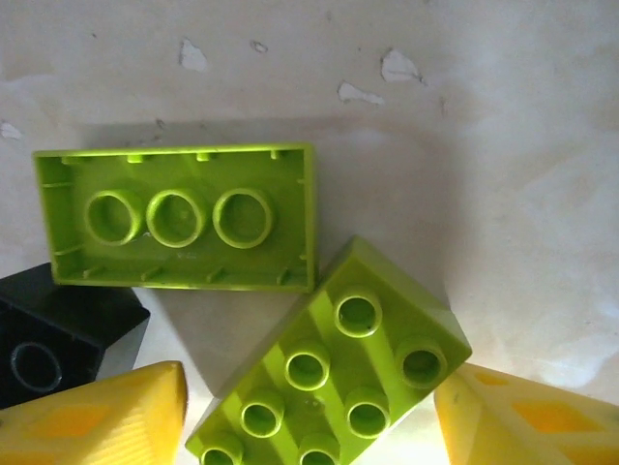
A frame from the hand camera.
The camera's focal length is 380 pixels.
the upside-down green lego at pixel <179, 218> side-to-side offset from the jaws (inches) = left: 1.2
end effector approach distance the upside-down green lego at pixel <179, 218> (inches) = 0.5
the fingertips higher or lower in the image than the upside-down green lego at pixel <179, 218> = lower
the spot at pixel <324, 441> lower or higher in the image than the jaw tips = lower
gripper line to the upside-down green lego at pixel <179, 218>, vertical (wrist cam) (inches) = up: 1.5
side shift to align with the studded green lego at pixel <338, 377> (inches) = right: 0.2
